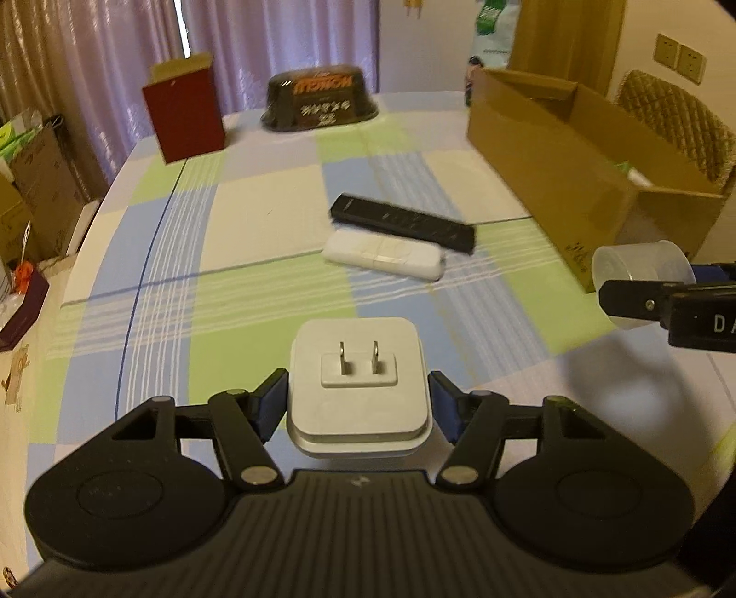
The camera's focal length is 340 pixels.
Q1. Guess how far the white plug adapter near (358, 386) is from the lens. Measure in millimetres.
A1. 128 millimetres.

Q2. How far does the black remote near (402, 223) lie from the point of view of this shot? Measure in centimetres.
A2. 33.9 centimetres.

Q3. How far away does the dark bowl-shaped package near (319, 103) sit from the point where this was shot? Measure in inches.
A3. 19.6 inches.

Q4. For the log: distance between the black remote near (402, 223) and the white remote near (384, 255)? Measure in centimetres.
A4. 5.1 centimetres.

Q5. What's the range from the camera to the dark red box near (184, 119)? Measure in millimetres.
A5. 426 millimetres.

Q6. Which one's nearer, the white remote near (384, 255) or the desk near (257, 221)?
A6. The white remote.

